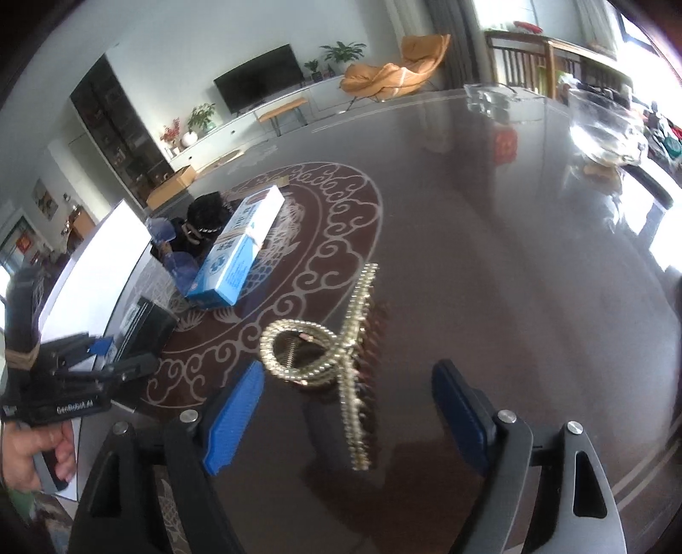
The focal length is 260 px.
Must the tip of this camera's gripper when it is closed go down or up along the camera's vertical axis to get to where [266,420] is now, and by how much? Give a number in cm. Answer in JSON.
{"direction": "down", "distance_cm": 3.8}

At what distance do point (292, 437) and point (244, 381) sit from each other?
54 mm

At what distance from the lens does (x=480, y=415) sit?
0.07m

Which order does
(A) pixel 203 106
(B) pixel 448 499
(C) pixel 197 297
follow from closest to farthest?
(B) pixel 448 499 → (C) pixel 197 297 → (A) pixel 203 106

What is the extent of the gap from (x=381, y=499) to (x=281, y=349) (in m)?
0.09

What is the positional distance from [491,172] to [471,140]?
8.5 centimetres

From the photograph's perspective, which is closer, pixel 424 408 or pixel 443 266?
pixel 424 408

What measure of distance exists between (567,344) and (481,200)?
5.28 inches

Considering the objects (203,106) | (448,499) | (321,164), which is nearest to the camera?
(448,499)

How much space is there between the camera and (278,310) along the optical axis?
18.3cm

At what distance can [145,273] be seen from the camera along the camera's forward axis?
0.32 metres

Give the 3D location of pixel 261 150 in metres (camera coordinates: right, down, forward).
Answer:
(-0.175, -0.296, 0.468)

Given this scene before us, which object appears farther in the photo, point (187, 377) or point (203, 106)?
point (203, 106)

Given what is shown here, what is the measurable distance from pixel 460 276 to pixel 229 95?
3.15 m

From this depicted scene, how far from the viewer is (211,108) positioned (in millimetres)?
2127

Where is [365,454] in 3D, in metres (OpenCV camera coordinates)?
(0.009, 0.072, 0.102)

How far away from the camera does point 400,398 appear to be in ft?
0.40

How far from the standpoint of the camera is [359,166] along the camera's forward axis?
10.93 inches

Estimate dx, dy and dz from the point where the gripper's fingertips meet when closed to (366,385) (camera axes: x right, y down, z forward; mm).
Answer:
(10, 13, 3)

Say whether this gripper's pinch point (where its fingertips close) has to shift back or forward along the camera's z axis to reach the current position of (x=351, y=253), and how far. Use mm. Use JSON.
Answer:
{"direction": "forward", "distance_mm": 66}

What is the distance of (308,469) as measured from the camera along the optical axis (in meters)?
0.11

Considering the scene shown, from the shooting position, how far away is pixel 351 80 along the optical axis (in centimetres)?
155.7

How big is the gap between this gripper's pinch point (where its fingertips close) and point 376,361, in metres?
0.02

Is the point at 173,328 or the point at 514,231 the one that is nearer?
the point at 514,231

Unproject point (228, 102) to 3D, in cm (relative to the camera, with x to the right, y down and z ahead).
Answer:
(-128.5, -209.3, 210.2)

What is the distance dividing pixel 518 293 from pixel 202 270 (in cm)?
23.9

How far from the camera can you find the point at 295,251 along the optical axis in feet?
0.71
